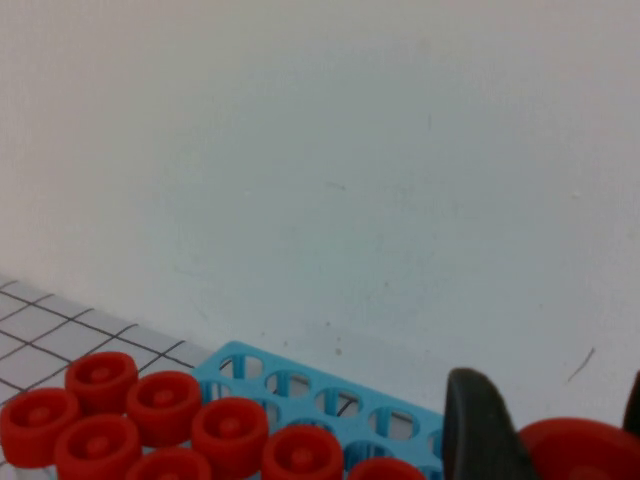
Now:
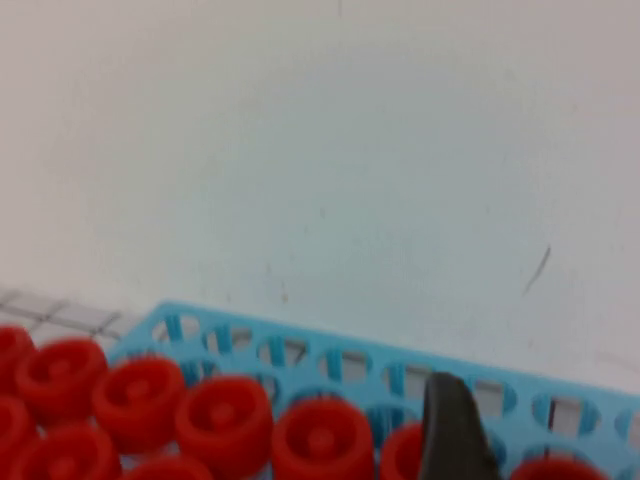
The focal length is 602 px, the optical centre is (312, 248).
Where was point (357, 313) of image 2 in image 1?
[406, 376]
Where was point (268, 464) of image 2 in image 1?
out of view
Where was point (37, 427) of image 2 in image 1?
[142, 446]
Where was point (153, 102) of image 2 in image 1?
[251, 165]
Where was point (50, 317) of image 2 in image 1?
[119, 335]
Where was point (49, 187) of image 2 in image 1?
[141, 222]
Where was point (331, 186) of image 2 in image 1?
[399, 260]
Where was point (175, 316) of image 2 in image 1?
[241, 356]
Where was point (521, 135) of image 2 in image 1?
[580, 244]
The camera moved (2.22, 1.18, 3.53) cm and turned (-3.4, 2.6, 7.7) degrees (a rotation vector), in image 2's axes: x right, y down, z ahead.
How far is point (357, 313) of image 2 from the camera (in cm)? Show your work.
In image 1: (406, 376)
Lens distortion: small
With the camera's turn undone = (406, 376) rotated by (3.4, -2.6, -7.7) degrees = (391, 327)
Parallax in x = 391 - 357 = 34 px
Pixels from centre = 391 - 312 = 79 px
Depth = (focal length × move right - pixels from centre × move ahead) / parallax = (602 × 2.22 - 79 × 3.53) / 34 = (1336.44 - 278.87) / 34 = 1057.57 / 34 = 31.1 cm
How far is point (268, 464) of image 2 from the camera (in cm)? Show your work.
In image 1: out of view, so can't triangulate
Depth by eye ≈ 17.3 cm
